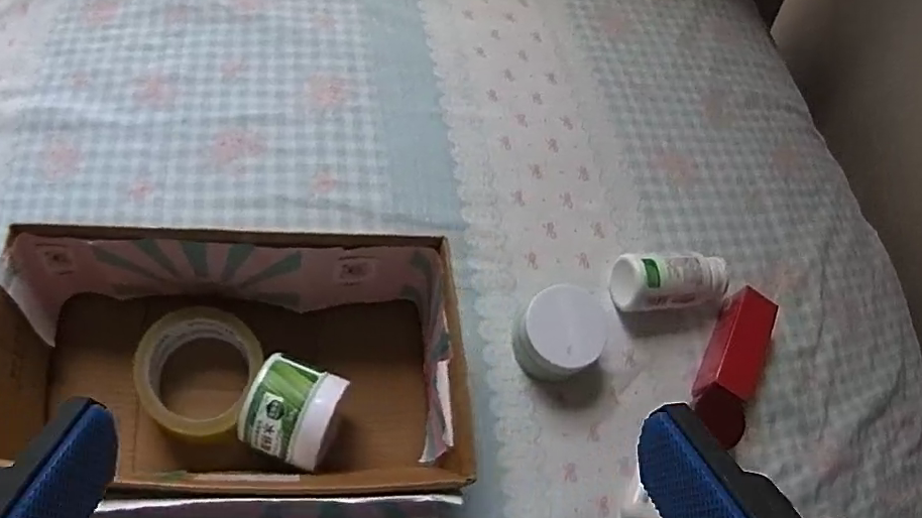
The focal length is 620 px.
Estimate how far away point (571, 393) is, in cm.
47.0
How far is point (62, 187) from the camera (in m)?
0.517
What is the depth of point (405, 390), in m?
0.456
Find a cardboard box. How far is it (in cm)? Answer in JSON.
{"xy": [355, 305], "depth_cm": 48.5}
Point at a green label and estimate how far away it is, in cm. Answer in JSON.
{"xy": [276, 405], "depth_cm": 38.1}
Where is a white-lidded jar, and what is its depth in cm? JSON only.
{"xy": [562, 333], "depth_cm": 45.3}
